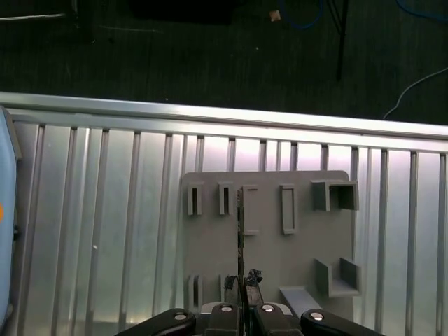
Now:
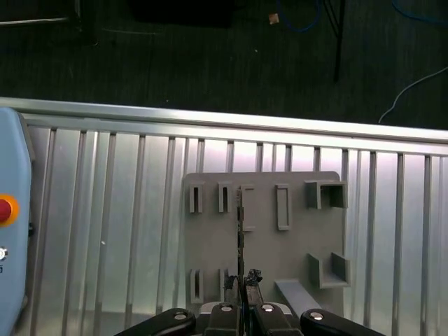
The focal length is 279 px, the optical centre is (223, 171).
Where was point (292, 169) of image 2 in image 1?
[298, 168]
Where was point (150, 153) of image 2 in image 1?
[145, 151]
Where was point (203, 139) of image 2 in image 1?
[202, 136]
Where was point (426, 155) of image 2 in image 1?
[441, 153]
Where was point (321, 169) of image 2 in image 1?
[329, 168]
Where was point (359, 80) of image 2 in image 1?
[362, 78]
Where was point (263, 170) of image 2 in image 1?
[267, 169]
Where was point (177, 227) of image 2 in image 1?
[174, 231]
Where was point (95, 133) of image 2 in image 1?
[87, 129]
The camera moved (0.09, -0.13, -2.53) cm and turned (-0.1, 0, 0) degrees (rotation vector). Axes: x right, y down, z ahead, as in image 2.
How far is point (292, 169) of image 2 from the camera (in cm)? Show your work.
In image 1: (298, 168)
Lens distortion: small
With the camera's turn undone = (298, 168) rotated by (0.1, 0, 0) degrees = (298, 168)
Shift in x = 298 − 292 = 6 px, too small to triangulate
Depth by eye ≈ 37.5 cm
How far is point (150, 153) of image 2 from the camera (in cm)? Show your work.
In image 1: (145, 151)
Lens distortion: small
With the camera's turn undone = (145, 151) rotated by (0.1, 0, 0) degrees = (145, 151)
Shift in x = 145 − 150 = -5 px, too small to triangulate
Depth by eye ≈ 37.0 cm
